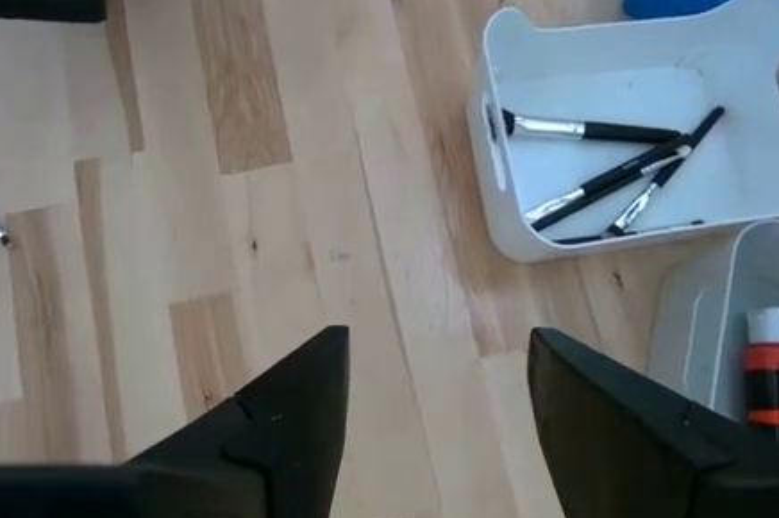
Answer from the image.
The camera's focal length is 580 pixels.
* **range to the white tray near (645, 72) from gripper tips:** 37.0 centimetres
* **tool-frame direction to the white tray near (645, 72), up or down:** up
